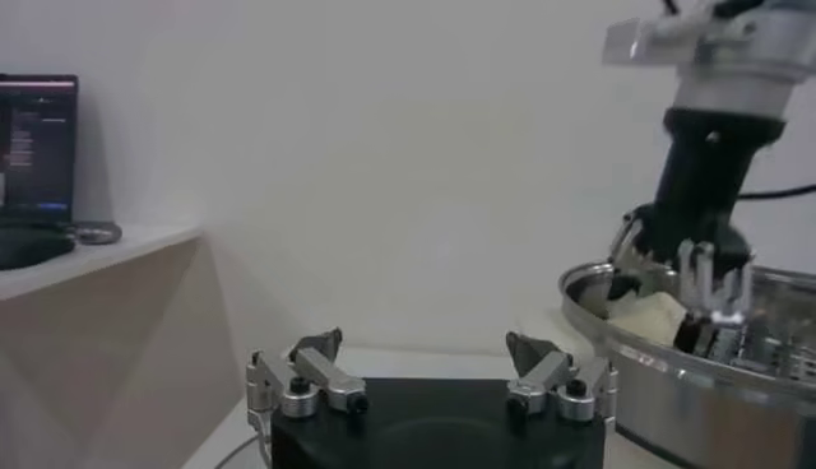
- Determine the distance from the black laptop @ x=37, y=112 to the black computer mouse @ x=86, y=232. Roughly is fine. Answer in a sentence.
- A straight line from the black laptop @ x=37, y=112 to the black computer mouse @ x=86, y=232 would be 30 cm long.
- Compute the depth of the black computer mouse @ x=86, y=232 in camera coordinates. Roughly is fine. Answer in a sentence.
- The camera is separated from the black computer mouse @ x=86, y=232 by 59 cm.
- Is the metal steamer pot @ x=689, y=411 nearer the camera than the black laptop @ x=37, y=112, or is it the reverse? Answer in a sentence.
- Of the two, the metal steamer pot @ x=689, y=411 and the black laptop @ x=37, y=112, the one nearest the camera is the metal steamer pot.
